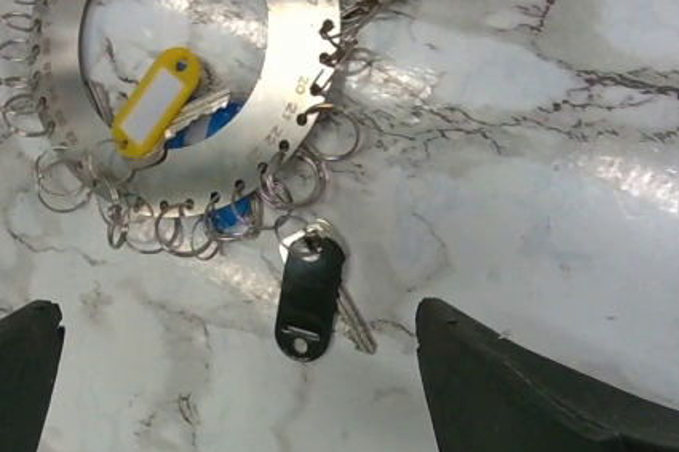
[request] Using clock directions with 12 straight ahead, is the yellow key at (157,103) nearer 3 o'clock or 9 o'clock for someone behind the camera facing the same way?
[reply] 9 o'clock.
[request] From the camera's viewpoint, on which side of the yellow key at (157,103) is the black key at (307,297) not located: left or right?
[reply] Left.
